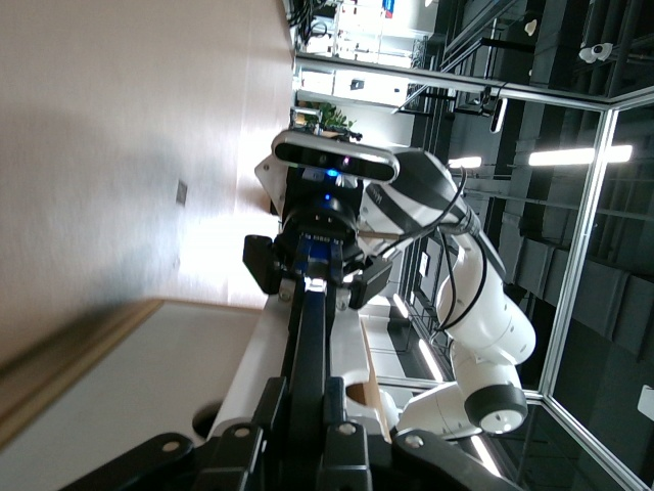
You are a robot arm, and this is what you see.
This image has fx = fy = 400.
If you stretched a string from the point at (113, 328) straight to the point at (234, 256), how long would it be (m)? Measured point to point, the point at (113, 328) and the point at (234, 256) are 0.442 metres apart.
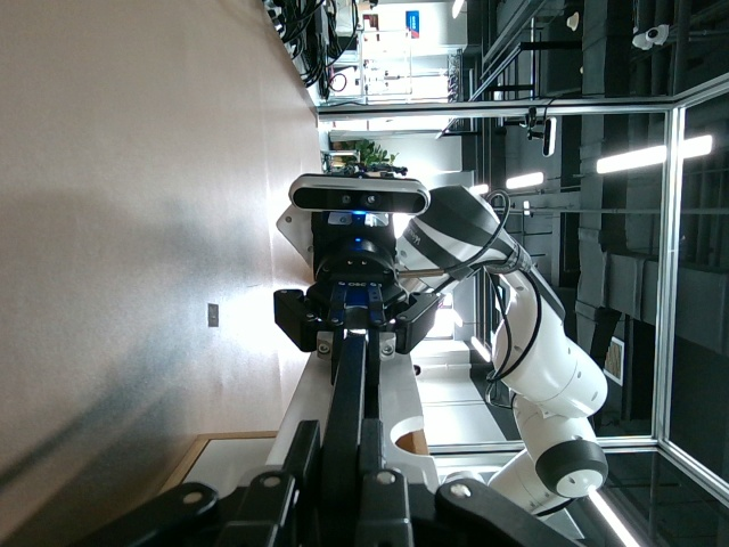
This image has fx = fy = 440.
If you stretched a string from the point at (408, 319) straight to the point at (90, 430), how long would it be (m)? Measured point to point, the point at (408, 319) and the point at (90, 430) are 0.199 metres apart.
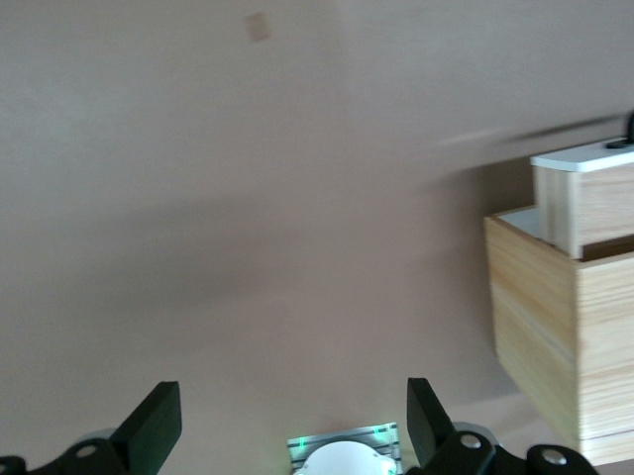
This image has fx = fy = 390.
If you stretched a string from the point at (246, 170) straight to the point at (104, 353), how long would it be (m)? Measured point to point, the point at (246, 170) and the point at (104, 353) are 0.374 metres apart.
